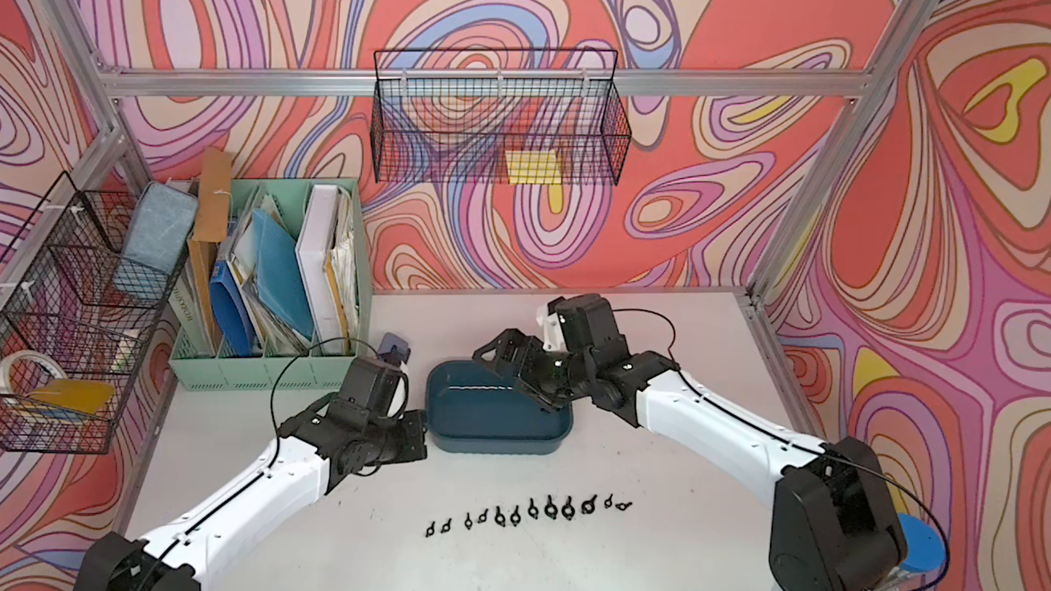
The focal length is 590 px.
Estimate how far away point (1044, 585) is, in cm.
66.7
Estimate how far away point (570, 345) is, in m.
0.72
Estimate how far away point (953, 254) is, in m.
0.78
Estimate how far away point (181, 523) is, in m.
0.48
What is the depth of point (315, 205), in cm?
99.7
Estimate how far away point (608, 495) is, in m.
0.94
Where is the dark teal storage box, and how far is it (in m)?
(468, 411), 1.043 m
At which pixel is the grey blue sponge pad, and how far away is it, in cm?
(164, 214), 82.0 cm
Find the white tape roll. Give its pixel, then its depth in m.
(25, 355), 0.715 m
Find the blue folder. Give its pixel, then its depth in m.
(282, 291), 0.976 m
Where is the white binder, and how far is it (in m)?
(327, 237), 0.943 m
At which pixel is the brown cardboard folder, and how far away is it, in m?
(212, 227), 0.857 m
